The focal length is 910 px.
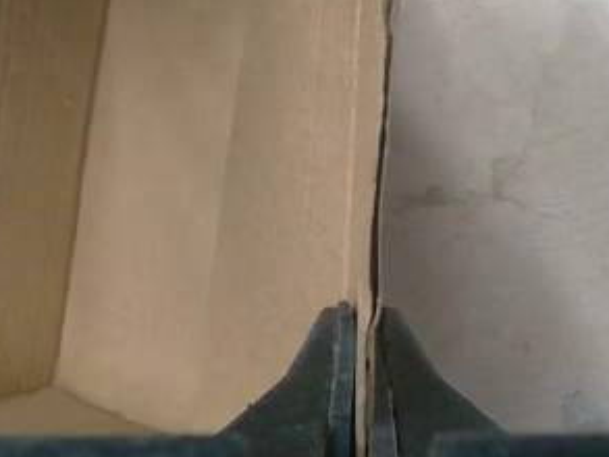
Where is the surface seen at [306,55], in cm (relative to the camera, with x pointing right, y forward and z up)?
(0.1, 18.9, 3.7)

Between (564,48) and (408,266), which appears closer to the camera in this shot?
(564,48)

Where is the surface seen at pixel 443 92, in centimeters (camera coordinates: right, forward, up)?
(4.1, 25.8, 4.0)

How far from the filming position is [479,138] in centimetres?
25.2

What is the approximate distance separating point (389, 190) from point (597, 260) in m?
0.063

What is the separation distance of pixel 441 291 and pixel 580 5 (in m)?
0.089

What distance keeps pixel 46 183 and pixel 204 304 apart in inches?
2.50

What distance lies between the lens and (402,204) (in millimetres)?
263

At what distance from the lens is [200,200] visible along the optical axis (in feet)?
0.921

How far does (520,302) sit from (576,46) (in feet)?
0.235

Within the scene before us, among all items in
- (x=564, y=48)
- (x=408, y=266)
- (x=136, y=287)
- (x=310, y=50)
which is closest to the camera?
(x=310, y=50)

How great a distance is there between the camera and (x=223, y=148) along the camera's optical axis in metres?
0.277

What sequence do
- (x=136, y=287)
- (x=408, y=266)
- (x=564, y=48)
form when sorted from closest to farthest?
(x=564, y=48), (x=408, y=266), (x=136, y=287)

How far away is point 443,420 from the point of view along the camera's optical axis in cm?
9.1

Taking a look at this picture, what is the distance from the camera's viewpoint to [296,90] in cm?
19.4

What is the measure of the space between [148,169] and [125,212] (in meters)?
0.016

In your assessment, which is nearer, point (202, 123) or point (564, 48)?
point (564, 48)

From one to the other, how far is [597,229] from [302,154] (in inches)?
3.62

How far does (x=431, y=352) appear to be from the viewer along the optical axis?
0.258 m

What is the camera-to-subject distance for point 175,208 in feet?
0.931

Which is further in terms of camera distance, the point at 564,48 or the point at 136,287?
the point at 136,287

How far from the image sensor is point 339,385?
0.103m

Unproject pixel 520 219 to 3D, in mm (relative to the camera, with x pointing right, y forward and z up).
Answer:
(60, 246, 3)
